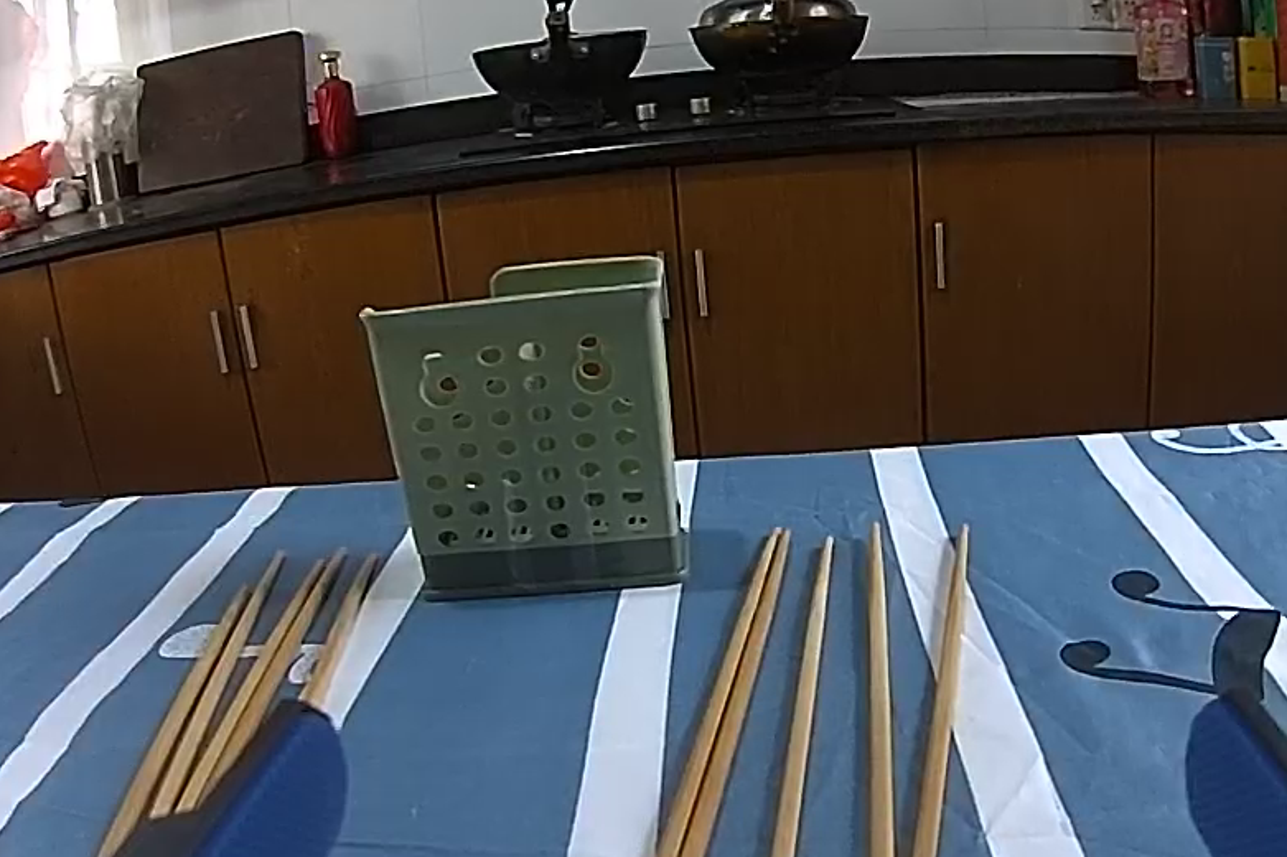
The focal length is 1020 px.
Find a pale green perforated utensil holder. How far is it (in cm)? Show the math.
Position in the image: (524, 406)
Endpoints: (391, 440), (669, 417)
Apparent size = sqrt((669 - 391)**2 + (440 - 417)**2) = 279 px
Actual size ~ 12.9 cm
Distance from the camera = focal length * actual size / apparent size = 1020 * 12.9 / 279 = 47.2 cm
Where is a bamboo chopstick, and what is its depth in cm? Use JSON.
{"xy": [954, 600], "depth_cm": 43.8}
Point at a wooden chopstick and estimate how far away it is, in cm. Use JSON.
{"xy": [707, 725], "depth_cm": 35.9}
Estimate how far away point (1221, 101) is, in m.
1.751
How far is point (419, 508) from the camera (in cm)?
45.6
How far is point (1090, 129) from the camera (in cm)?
156.9
